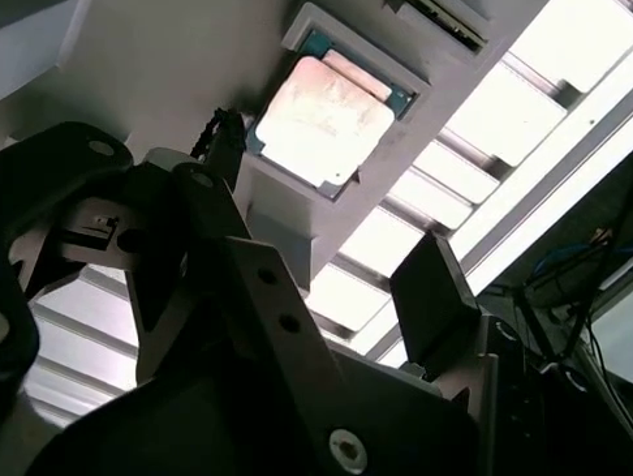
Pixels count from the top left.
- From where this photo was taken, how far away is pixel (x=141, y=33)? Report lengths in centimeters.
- 19.2 centimeters or so.
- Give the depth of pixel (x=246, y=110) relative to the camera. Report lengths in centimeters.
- 21.0 centimeters from the camera.
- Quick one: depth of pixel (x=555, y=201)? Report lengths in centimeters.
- Its depth is about 24.2 centimeters.
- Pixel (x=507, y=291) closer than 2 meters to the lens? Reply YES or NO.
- YES
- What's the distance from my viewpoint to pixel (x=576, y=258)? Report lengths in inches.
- Somewhere near 47.4 inches.
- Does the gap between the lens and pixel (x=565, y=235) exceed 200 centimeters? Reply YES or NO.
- NO
